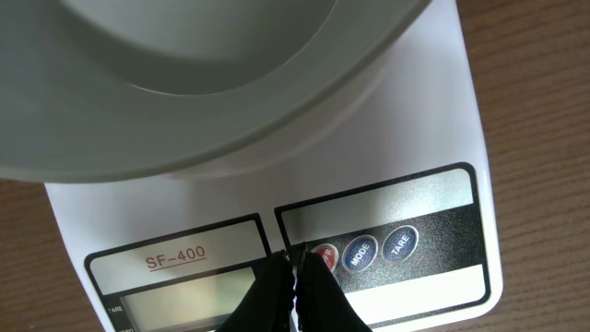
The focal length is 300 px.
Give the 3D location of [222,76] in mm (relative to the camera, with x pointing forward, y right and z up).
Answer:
(90, -23, 27)

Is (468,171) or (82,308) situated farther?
(82,308)

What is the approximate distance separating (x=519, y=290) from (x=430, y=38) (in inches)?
4.33

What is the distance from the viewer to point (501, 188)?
12.0 cm

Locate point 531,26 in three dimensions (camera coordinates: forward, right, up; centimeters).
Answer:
(11.3, 8.9, 5.4)

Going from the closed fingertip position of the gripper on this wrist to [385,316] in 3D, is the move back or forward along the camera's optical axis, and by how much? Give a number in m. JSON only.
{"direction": "forward", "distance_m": 0.017}

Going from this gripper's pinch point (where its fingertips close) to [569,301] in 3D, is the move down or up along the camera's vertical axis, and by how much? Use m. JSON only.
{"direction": "down", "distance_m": 0.023}

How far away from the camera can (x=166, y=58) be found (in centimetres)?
9.1

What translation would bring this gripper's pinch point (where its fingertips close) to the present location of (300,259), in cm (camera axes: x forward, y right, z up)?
(1.0, 0.2, 0.1)

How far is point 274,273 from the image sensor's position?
3.08 inches

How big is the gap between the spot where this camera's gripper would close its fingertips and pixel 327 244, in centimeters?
1.7

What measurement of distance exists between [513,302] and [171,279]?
0.455 feet

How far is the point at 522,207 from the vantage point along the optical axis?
0.121m

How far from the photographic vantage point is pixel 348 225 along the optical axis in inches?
4.12

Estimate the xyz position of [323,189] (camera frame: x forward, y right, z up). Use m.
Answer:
(0.102, 0.009, -0.008)

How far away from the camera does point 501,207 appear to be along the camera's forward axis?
0.397 ft

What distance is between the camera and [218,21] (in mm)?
89

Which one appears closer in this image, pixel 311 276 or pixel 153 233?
pixel 311 276

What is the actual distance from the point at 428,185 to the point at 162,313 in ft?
0.354

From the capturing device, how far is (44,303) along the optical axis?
135 millimetres

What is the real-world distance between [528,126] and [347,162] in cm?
7.8

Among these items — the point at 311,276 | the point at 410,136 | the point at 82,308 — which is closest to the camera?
the point at 311,276

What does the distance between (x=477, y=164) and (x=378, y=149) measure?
3.3cm

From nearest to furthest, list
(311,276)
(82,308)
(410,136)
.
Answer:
(311,276)
(410,136)
(82,308)

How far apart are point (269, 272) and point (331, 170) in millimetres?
39

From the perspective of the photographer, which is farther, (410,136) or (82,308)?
(82,308)

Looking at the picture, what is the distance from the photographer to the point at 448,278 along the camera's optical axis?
4.27 inches
